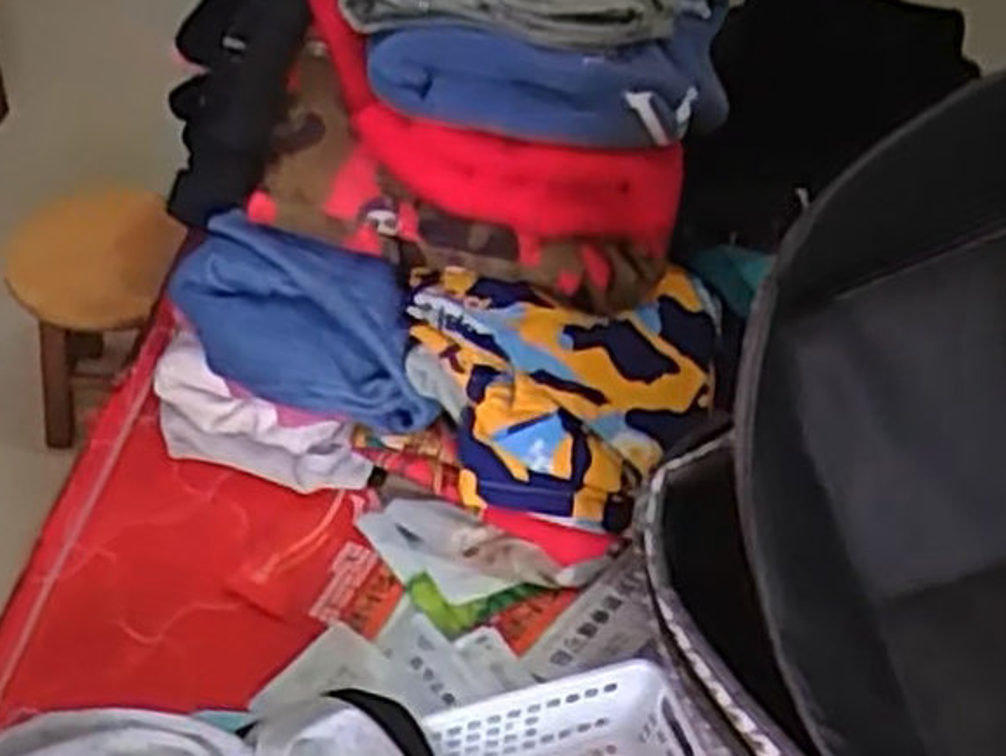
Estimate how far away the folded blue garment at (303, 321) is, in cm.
102.1
